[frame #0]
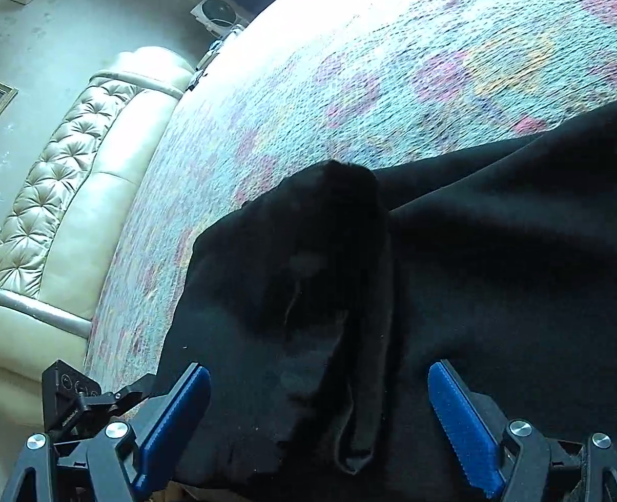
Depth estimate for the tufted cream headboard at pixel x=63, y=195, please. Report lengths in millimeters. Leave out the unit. 1081
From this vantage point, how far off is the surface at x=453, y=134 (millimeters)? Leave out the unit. 180
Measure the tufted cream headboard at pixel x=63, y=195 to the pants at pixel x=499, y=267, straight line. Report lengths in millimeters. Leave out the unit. 1551
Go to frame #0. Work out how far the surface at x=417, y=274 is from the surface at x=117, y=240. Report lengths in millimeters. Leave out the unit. 1297
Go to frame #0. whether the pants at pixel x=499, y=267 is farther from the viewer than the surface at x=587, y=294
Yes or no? Yes
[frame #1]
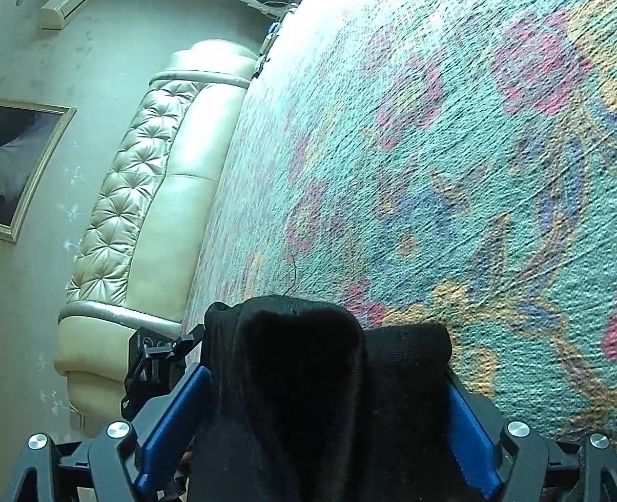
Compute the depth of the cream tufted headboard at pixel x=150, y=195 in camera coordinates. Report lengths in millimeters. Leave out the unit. 1292
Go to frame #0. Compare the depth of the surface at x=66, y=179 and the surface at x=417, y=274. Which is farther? surface at x=66, y=179
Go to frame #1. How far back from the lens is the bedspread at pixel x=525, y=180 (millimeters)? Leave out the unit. 101
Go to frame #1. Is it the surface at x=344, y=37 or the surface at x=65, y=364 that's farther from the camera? surface at x=65, y=364
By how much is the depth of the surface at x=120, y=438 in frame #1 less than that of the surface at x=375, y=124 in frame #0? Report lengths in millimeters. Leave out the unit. 183
